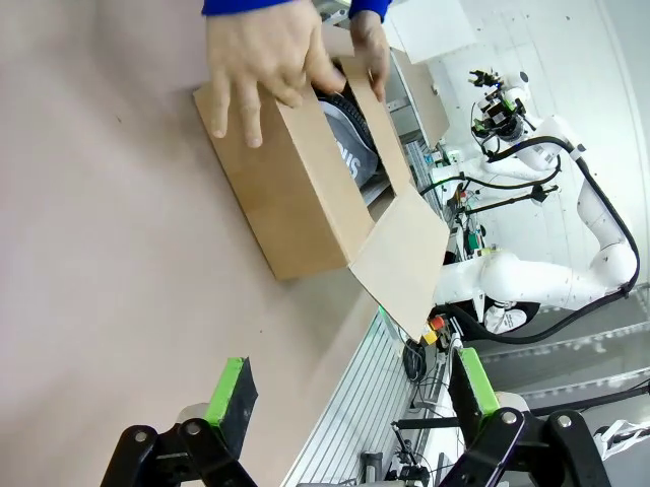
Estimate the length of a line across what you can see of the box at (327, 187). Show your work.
Physical size ≈ 26.9 cm
Opposite edges: (285, 106), (398, 323)
Apparent size = √((398 − 285)² + (323 − 106)²) = 245 px
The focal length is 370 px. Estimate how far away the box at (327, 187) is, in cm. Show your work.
Distance from the camera = focal length × physical size / apparent size = 370 × 26.9 / 245 = 40.6 cm
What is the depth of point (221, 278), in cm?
37.8
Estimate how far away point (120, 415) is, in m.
0.245
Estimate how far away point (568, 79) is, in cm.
232.3
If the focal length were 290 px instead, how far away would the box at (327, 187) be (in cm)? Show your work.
Distance from the camera = focal length × physical size / apparent size = 290 × 26.9 / 245 = 31.8 cm
